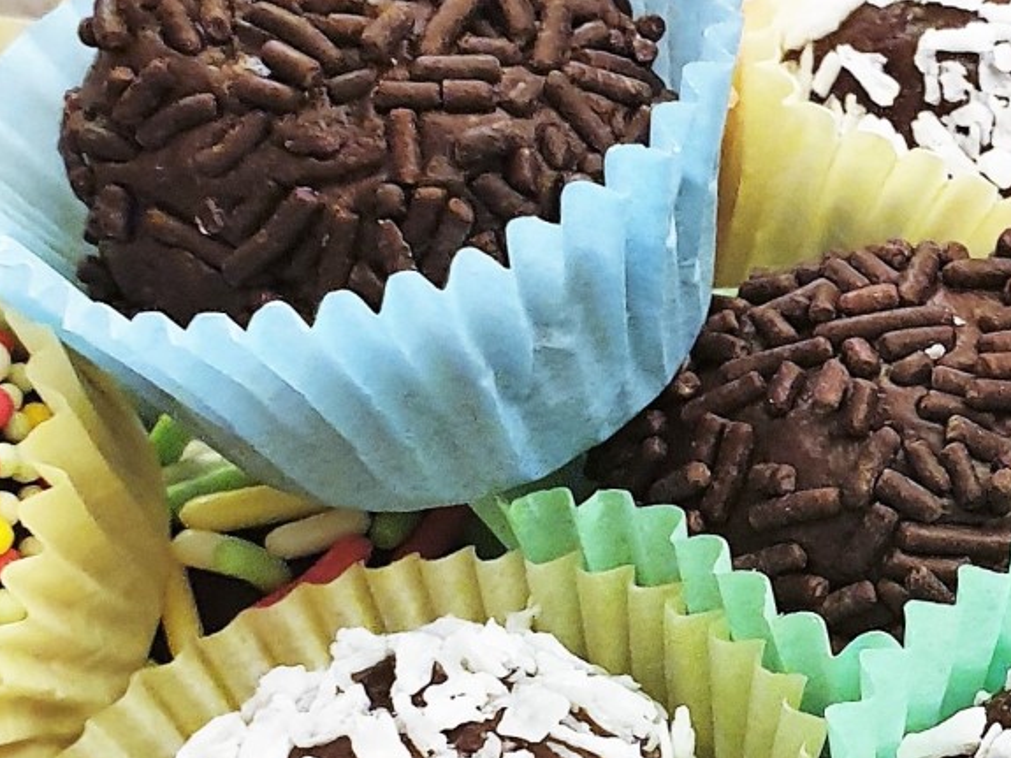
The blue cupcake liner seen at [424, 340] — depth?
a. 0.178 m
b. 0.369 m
a
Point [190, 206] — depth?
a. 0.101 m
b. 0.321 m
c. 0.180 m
c
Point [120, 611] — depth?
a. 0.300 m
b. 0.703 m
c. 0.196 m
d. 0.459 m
c
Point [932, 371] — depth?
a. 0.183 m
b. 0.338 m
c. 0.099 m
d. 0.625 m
a
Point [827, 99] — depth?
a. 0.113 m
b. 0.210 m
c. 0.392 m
b
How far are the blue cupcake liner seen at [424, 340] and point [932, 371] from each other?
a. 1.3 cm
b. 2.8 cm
b
